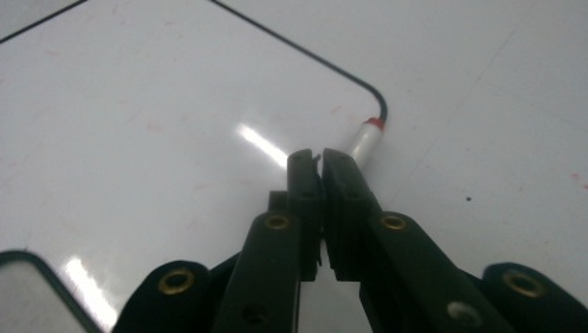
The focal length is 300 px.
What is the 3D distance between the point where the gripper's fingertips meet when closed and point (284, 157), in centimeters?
3.2

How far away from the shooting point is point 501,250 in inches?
4.91

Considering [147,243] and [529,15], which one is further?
[529,15]

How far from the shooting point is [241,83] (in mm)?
163

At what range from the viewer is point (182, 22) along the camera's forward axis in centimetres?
18.7

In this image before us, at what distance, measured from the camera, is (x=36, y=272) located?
0.381ft

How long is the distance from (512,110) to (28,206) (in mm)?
238

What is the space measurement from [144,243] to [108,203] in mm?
26

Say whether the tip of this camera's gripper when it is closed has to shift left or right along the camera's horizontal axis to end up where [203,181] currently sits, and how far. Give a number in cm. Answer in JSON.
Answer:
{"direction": "left", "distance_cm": 4.9}

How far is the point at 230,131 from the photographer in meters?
0.147

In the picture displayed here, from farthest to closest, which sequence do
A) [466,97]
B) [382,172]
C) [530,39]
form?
[530,39] > [466,97] > [382,172]

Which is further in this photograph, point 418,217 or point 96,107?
point 96,107

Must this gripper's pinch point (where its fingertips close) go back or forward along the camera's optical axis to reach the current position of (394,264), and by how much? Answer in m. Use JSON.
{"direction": "back", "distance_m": 0.053}

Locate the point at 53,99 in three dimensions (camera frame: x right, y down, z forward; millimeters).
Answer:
(-125, -35, 156)

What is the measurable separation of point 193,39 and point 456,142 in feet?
0.519

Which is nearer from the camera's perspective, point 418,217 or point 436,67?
point 418,217

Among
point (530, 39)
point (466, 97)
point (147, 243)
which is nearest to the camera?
point (147, 243)

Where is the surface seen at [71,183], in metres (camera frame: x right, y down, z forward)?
(-0.098, 0.008, 0.132)

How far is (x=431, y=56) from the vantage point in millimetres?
181

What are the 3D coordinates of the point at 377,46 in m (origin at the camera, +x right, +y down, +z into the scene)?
(0.052, -0.073, 0.184)

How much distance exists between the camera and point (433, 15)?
0.200 meters

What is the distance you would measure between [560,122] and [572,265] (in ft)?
0.255

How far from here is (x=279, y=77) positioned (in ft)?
0.542

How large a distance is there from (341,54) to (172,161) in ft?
0.374

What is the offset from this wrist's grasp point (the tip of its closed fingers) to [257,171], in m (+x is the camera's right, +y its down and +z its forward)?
(-0.025, -0.004, 0.024)

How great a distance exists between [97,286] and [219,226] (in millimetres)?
49

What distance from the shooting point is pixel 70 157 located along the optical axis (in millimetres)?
139
